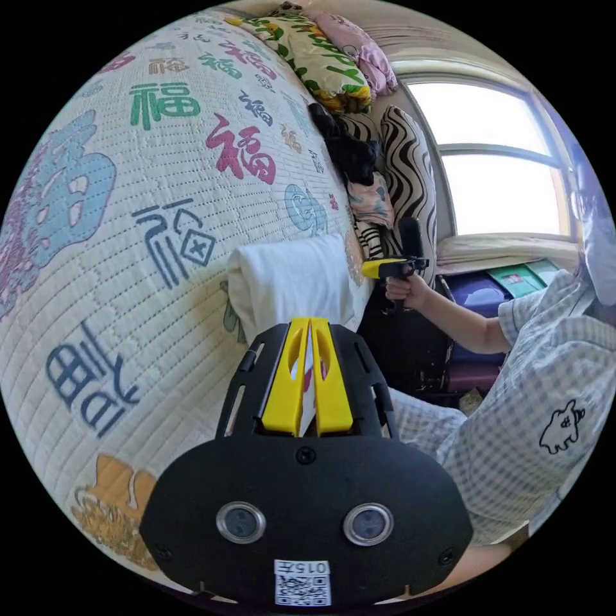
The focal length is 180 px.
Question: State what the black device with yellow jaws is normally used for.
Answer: It is used for gripping and picking up objects.

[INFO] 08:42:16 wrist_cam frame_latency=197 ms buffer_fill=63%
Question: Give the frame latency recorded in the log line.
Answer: 197 ms

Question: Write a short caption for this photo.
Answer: Folding laundry with handheld grippers

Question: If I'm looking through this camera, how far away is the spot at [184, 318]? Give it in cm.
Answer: approximately 14.0 centimetres

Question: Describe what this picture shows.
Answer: A fisheye view shows a black gripper with yellow jaws next to a folded white cloth on a patterned bedspread, while a person in checked clothes holds another yellow-jawed device near a window.

